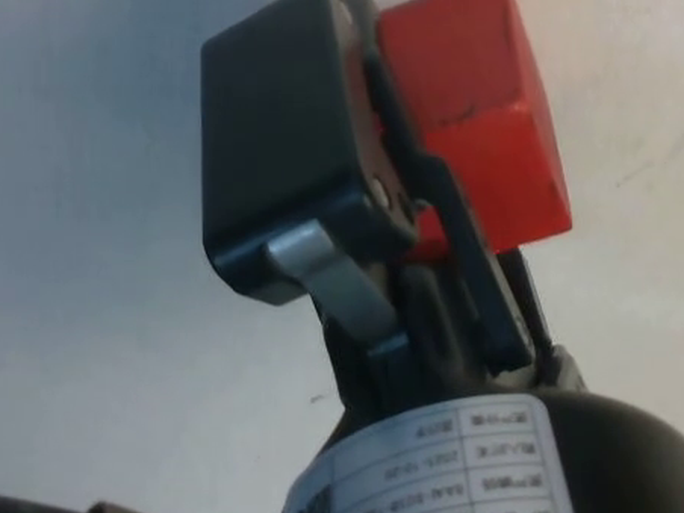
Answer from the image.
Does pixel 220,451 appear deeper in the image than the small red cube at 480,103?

yes

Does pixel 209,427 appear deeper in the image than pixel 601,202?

yes

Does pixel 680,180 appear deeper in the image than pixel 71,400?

no

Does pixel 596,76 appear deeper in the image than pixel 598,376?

no

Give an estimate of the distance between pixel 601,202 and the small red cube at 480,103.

13.5 cm

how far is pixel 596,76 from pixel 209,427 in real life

26.8 cm

